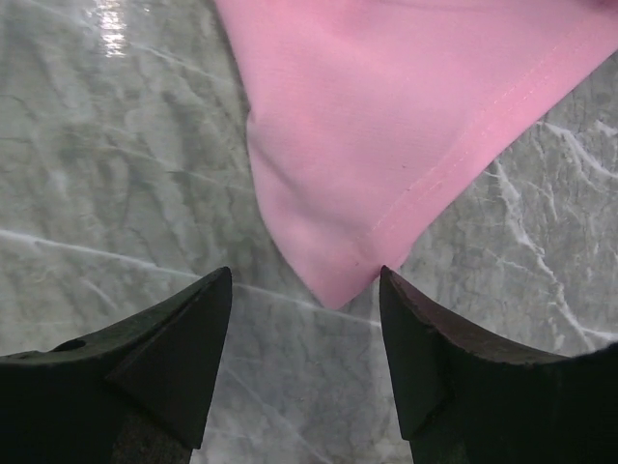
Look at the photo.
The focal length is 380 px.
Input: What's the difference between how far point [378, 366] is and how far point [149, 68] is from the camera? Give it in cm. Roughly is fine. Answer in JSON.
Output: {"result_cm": 5}
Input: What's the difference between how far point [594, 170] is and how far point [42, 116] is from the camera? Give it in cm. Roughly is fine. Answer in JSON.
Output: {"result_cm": 4}
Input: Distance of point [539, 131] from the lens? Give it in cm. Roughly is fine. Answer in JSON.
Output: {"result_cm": 16}
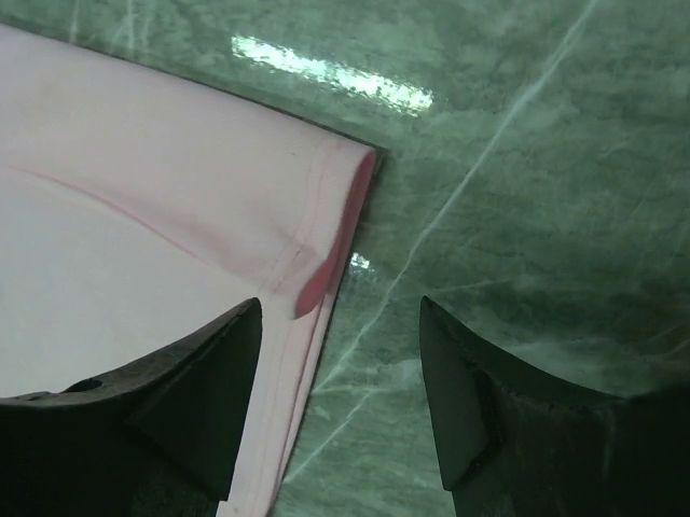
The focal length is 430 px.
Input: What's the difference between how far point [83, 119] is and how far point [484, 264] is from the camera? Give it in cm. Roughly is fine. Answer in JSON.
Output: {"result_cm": 5}
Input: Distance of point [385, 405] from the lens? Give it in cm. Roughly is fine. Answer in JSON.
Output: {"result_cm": 20}
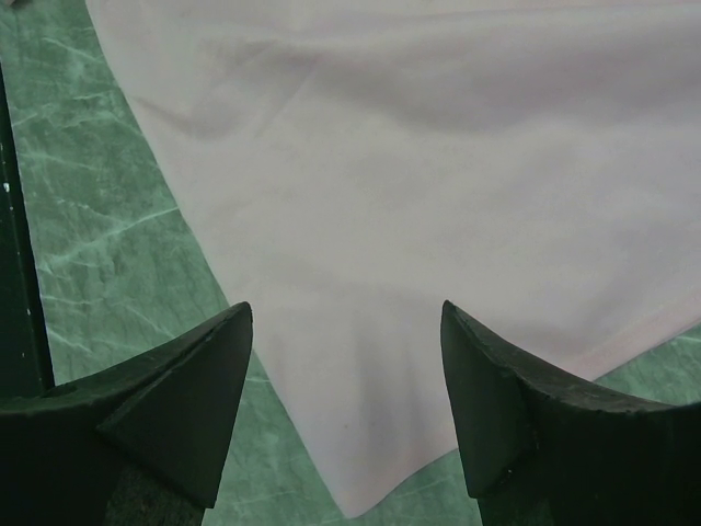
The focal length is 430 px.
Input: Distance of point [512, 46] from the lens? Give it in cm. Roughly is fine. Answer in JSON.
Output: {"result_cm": 25}
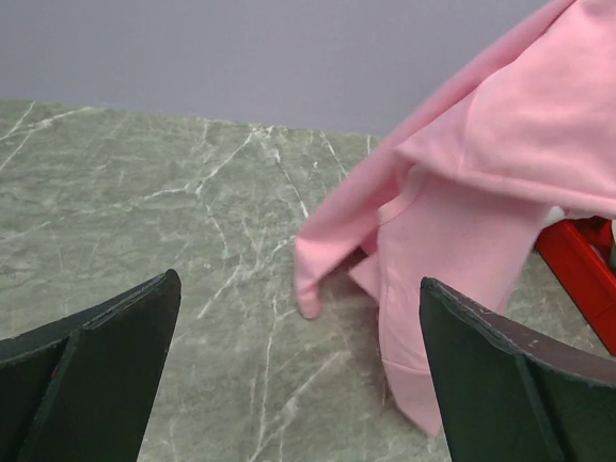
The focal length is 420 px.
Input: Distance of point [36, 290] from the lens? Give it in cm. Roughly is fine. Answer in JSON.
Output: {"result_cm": 40}
